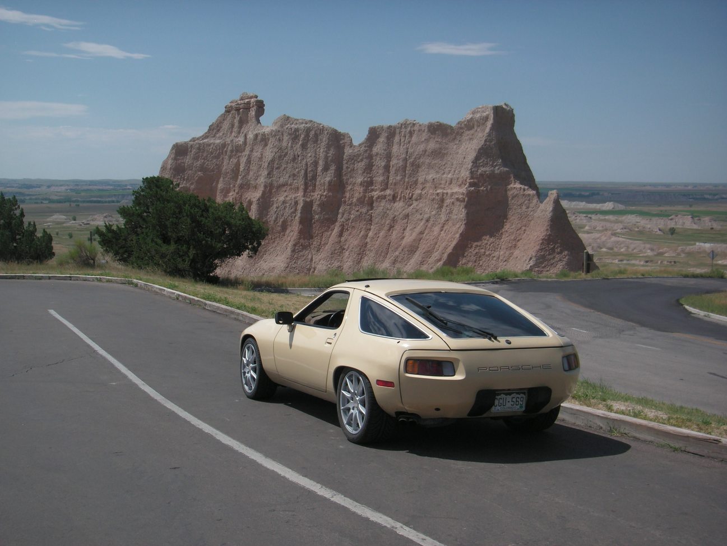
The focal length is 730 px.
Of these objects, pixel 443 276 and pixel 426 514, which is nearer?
pixel 426 514

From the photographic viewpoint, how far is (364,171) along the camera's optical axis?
54625 millimetres

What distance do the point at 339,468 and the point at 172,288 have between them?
16.1 metres

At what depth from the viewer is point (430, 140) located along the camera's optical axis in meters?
51.9

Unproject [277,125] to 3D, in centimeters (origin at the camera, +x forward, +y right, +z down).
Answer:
(5862, -692, -1177)

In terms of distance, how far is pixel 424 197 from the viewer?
2020 inches

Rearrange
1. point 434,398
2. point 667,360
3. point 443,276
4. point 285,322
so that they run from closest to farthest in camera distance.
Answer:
1. point 434,398
2. point 285,322
3. point 667,360
4. point 443,276

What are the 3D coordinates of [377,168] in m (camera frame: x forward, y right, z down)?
(54.12, 1.04, -7.76)

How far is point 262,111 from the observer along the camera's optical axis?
61.3 metres

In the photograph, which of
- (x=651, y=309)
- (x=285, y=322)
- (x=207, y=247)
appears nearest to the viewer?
(x=285, y=322)

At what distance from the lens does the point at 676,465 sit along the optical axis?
20.1 ft

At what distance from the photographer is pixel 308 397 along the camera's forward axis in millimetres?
8664

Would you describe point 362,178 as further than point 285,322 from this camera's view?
Yes

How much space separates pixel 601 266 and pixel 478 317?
61407 mm

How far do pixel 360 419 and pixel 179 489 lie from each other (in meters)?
1.81

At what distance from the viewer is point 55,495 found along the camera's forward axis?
5137mm

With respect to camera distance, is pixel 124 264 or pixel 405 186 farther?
pixel 405 186

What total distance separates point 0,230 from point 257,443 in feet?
125

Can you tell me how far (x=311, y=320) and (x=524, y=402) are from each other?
9.24ft

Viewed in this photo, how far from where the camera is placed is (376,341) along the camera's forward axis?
21.4ft

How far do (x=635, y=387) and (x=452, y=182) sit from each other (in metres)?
39.0

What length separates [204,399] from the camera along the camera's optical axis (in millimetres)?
8312

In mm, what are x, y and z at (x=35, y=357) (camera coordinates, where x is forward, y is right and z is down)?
(10688, -4792, 1237)
